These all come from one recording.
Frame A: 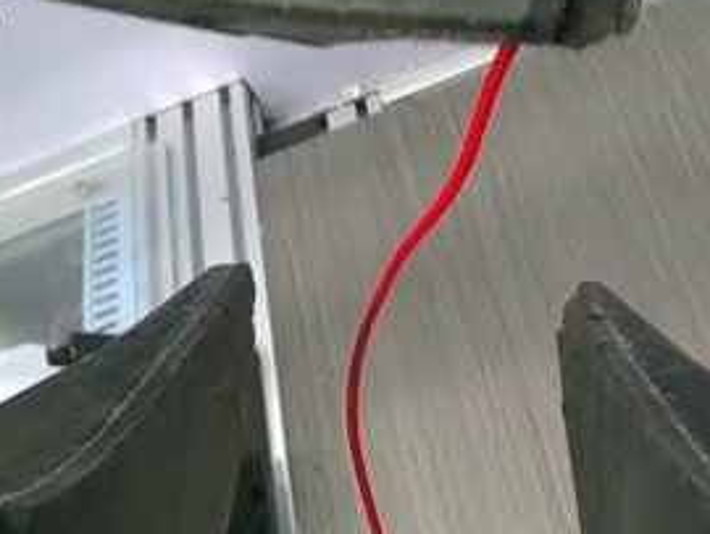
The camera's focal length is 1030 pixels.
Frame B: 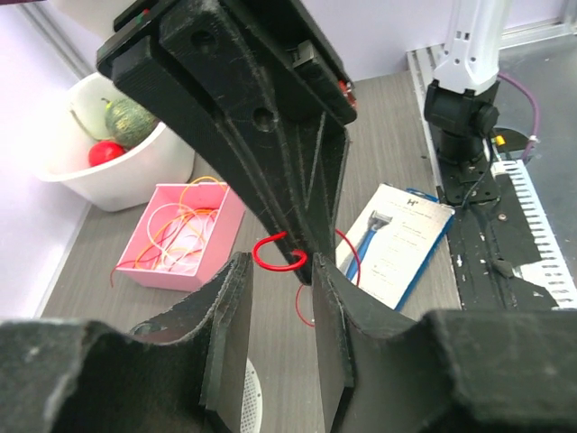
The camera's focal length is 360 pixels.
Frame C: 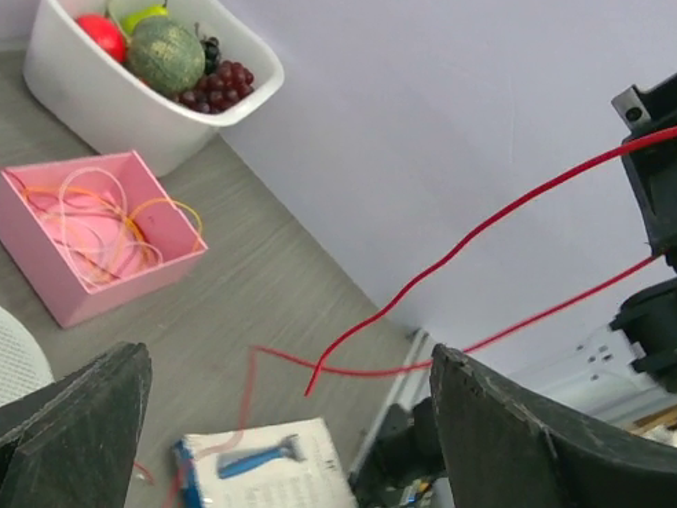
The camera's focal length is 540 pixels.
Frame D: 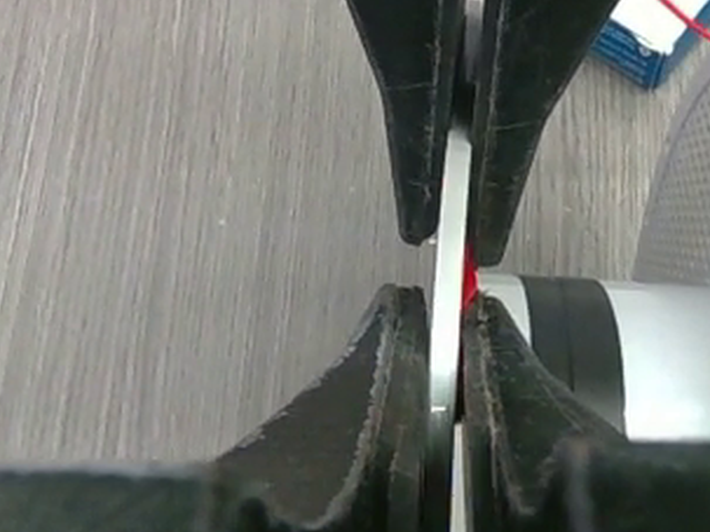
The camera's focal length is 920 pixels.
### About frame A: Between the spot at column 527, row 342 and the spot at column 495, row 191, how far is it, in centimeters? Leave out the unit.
10.1

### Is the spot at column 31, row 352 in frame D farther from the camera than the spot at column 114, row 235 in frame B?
no

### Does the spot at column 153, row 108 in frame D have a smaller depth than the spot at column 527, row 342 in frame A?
yes

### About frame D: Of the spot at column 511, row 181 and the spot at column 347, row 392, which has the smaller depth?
spot at column 347, row 392

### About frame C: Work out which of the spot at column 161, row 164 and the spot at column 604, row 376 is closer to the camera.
spot at column 604, row 376

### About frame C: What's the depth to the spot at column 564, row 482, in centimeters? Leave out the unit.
7.5

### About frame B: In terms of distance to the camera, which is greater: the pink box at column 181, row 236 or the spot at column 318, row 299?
pink box at column 181, row 236

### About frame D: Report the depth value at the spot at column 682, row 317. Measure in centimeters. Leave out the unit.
17.9

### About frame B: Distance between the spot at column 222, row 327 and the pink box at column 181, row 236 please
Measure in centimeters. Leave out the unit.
58.9

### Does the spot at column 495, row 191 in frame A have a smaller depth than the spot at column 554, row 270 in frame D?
no

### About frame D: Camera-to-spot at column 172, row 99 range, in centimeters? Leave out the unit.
36.2

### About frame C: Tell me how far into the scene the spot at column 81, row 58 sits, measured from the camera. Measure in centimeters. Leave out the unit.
59.7

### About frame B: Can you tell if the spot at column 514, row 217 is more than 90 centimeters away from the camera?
no

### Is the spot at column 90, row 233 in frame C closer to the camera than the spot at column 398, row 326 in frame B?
no

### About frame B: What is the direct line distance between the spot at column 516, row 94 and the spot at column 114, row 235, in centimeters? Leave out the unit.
78.9

